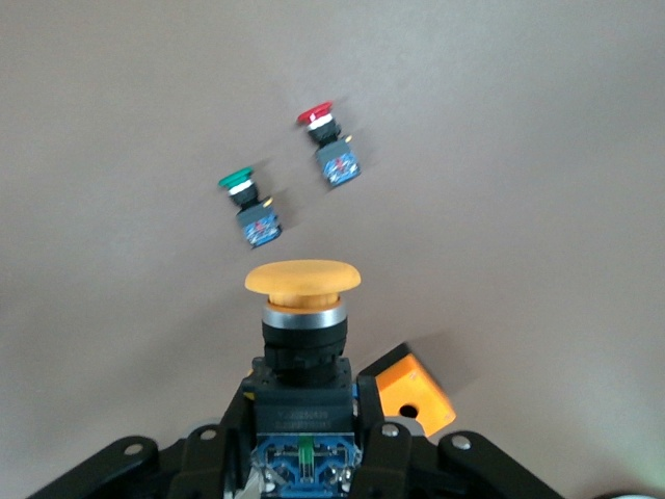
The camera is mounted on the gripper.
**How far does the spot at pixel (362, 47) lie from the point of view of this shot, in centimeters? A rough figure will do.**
40 cm

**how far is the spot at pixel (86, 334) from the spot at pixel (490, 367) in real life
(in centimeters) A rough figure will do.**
49 cm

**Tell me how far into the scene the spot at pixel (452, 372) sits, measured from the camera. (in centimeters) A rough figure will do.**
49 cm

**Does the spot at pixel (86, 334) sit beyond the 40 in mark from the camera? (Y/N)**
N

